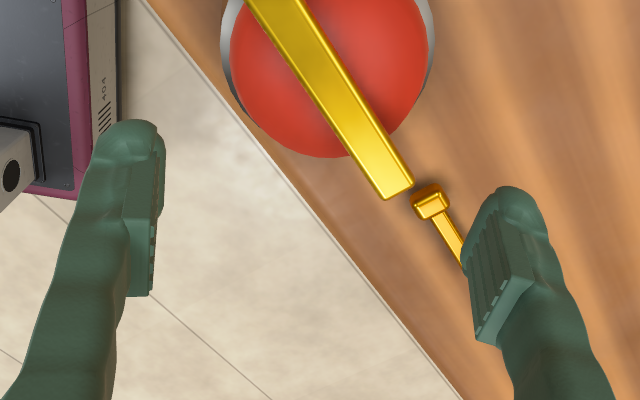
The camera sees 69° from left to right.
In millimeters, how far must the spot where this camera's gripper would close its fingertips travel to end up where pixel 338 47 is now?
57

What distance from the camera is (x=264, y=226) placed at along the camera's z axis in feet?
4.12

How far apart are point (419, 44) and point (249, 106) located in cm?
6.7

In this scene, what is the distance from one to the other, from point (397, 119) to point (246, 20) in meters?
0.07

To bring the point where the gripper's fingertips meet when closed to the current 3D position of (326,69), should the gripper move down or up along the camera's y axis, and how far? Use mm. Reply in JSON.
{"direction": "up", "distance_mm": 43}

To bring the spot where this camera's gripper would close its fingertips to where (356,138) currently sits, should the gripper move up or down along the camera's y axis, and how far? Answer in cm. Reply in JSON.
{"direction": "up", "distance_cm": 2.2}

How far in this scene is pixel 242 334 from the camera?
147.1 cm

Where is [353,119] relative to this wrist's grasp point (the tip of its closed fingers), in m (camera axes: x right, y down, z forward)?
(0.011, -0.028, 0.030)

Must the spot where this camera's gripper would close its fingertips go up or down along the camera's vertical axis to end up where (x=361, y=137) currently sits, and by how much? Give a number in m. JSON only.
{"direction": "up", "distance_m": 0.022}

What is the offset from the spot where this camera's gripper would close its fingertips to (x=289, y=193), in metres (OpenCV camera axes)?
(-0.079, -0.016, 1.066)

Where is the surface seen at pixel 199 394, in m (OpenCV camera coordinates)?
(-0.417, 0.673, 1.624)

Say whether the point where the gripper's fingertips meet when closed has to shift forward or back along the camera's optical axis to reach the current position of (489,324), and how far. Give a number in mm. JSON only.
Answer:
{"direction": "back", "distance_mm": 24}

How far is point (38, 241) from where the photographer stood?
1263mm

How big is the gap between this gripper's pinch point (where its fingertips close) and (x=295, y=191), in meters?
1.06

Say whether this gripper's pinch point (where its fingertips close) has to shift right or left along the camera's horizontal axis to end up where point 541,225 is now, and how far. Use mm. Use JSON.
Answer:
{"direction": "right", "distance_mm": 58}

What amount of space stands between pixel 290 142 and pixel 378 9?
59 millimetres

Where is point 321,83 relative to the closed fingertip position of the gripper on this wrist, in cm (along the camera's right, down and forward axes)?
(-0.1, -3.9, 2.2)

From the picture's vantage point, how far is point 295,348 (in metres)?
1.51

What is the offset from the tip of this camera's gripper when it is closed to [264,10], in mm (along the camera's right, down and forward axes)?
(-18, -58, 10)

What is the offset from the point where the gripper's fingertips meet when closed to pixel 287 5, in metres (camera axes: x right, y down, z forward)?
(-0.011, -0.060, 0.009)
